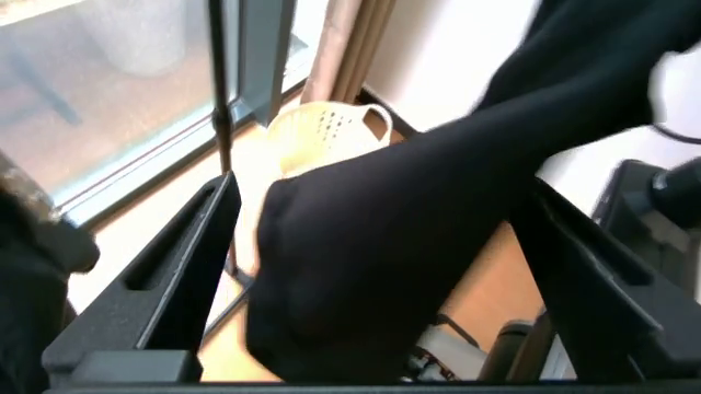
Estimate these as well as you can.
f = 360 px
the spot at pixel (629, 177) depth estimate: 0.5 m
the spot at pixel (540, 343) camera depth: 0.4 m
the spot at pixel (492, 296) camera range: 1.4 m
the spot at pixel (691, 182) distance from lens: 0.5 m
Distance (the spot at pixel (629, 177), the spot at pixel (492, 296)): 1.0 m
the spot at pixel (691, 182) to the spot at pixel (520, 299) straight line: 1.1 m
